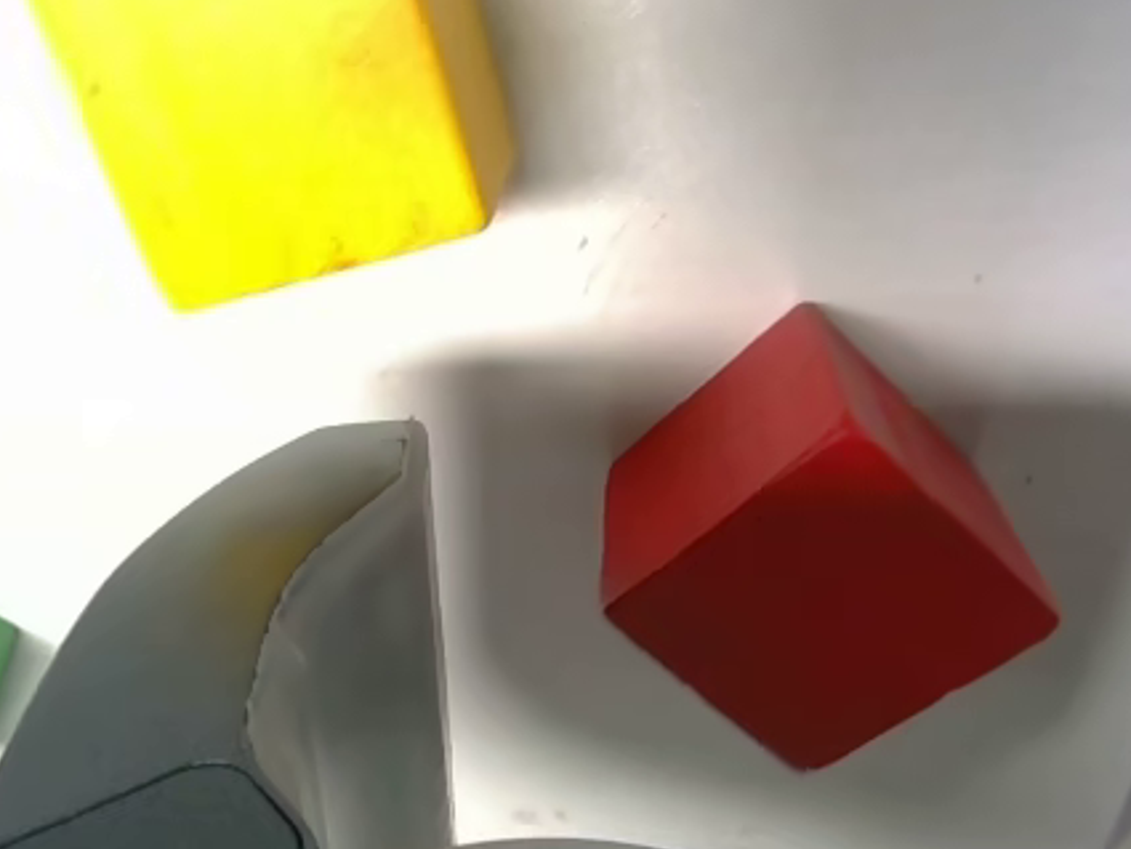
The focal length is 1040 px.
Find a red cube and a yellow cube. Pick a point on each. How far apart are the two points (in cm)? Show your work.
Red cube: pixel (818, 538), depth ≈ 12.5 cm
Yellow cube: pixel (272, 81), depth ≈ 10.7 cm
Gap across the image ≈ 7.9 cm
Depth gap = 12.5 − 10.7 = 1.8 cm
Distance = √(gap across the image² + depth gap²) = √(7.9² + 1.8²) = 8.1 cm
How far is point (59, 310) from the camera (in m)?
0.172
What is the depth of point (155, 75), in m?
0.108
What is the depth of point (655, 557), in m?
0.133
